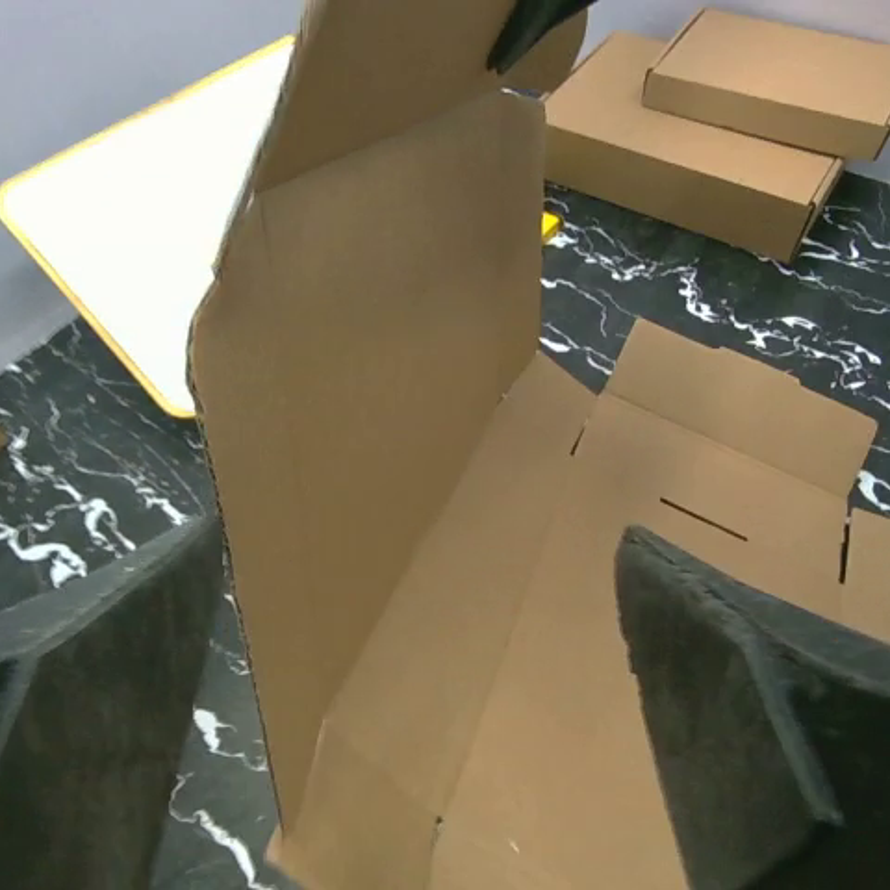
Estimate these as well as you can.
[request] How far do the fingertips need to slide left or right to match up with the edge-on cardboard located at (x=468, y=560)? Tell me briefly.
[reply] 0.028m right to line up with the edge-on cardboard located at (x=468, y=560).
[request] How far do the fingertips need to slide left or right to match up with the slit located at (x=666, y=501)? Tell me briefly.
[reply] 0.161m right to line up with the slit located at (x=666, y=501).
[request] What distance is the slit located at (x=666, y=501) from the camera at? Tell me briefly.
[reply] Maybe 0.482m.
